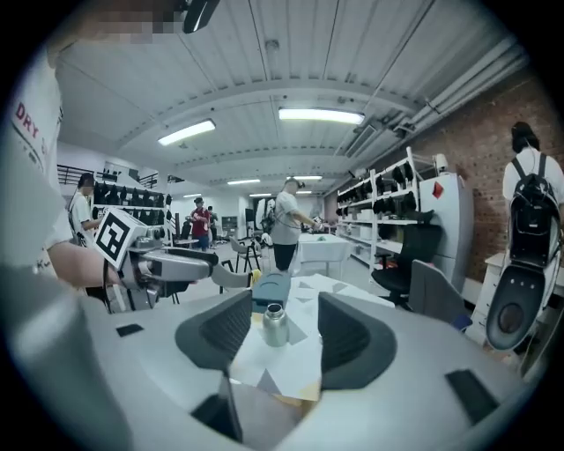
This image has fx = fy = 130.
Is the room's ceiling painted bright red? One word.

No

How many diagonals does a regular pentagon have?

A regular pentagon has five diagonals.

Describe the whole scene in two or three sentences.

A wide fisheye view shows a bright, busy workshop with white tables, storage shelves and a brick wall on the right. Several people are standing around the room, some wearing backpacks. In the foreground, two dark gripper fingers frame a small metallic container on a table.

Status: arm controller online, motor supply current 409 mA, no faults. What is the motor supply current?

409 mA

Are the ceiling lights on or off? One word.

On

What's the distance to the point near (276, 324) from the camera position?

~30 cm

